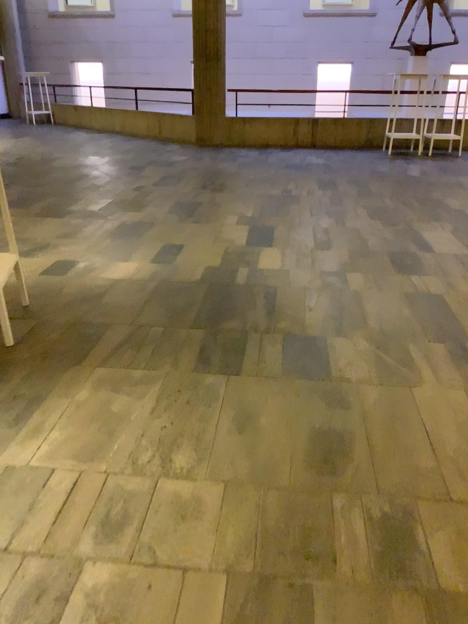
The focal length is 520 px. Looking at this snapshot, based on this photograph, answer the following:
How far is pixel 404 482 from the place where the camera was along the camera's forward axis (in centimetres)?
155

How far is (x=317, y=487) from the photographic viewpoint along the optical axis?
60.0 inches

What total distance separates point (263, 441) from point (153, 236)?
8.19 feet

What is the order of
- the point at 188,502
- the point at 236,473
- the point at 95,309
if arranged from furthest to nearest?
the point at 95,309, the point at 236,473, the point at 188,502

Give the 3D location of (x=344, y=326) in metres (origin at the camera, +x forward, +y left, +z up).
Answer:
(2.52, -0.54, -0.10)

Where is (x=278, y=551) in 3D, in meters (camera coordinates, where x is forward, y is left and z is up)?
(1.32, -0.11, -0.62)

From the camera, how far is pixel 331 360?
2.22m

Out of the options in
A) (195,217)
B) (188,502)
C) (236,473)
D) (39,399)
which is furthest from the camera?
(195,217)

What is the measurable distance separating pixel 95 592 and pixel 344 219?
3.79 meters

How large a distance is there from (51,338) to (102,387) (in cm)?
51

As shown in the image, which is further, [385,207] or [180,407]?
[385,207]

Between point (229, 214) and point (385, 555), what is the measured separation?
11.7 feet

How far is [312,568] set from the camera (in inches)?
50.0

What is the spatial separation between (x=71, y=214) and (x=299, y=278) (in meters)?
2.29

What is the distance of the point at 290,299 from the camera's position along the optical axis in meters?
2.82

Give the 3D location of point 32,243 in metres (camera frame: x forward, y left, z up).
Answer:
(3.65, 1.42, 0.43)

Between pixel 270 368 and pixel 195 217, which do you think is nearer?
pixel 270 368

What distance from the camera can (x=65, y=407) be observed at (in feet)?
6.21

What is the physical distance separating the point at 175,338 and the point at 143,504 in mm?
1017

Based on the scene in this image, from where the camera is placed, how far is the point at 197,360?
221 centimetres

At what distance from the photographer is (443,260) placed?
347 centimetres

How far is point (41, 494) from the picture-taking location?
4.89 feet

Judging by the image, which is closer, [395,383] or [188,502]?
[188,502]
